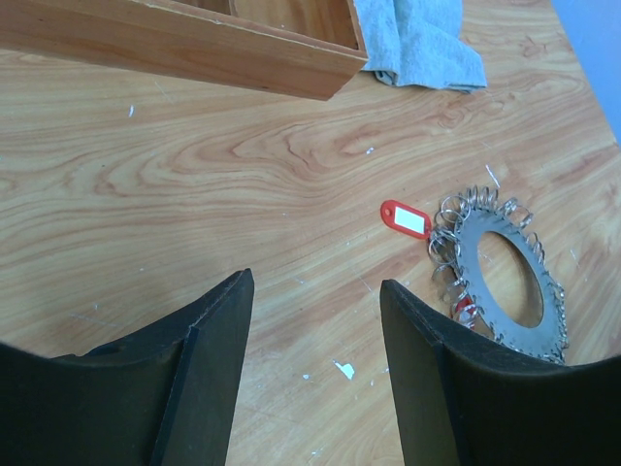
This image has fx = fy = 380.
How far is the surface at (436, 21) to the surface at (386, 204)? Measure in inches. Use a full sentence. In the real scene, the surface at (436, 21) and the surface at (386, 204) are separated by 8.1 in, point to point.
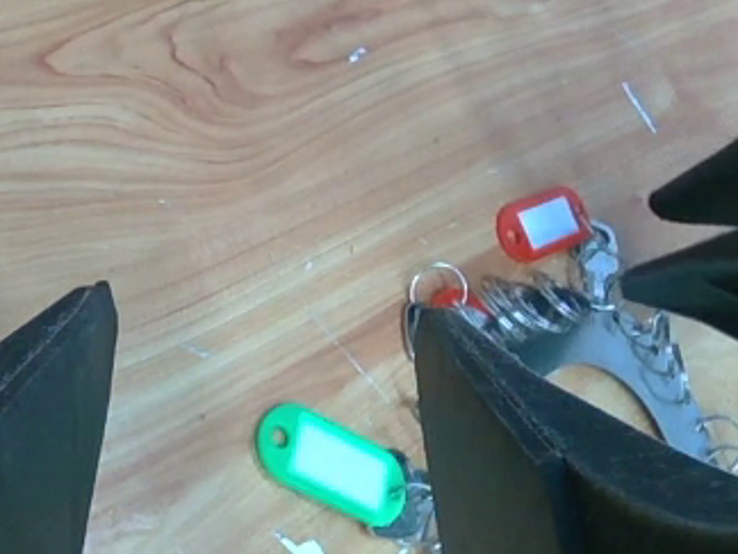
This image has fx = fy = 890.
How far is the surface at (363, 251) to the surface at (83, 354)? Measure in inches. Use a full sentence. In the real scene, the surface at (363, 251) and the surface at (83, 354) are separated by 6.4 in, point to point.
